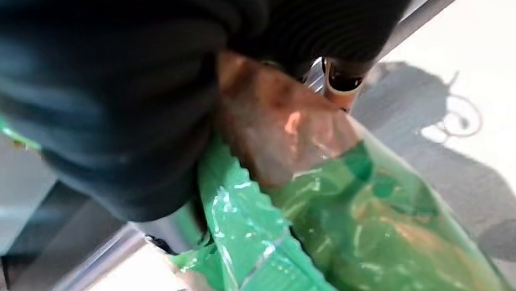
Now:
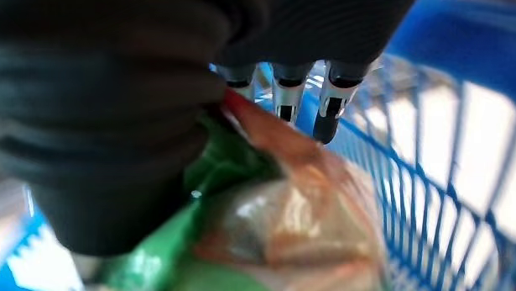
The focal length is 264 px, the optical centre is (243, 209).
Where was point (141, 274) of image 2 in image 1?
out of view
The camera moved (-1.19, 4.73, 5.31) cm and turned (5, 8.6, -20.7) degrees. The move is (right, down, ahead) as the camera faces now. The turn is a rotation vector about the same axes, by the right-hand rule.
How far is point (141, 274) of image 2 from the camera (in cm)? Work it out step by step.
Same point in image 1: out of view, so can't triangulate
Depth by eye ≈ 6.9 cm
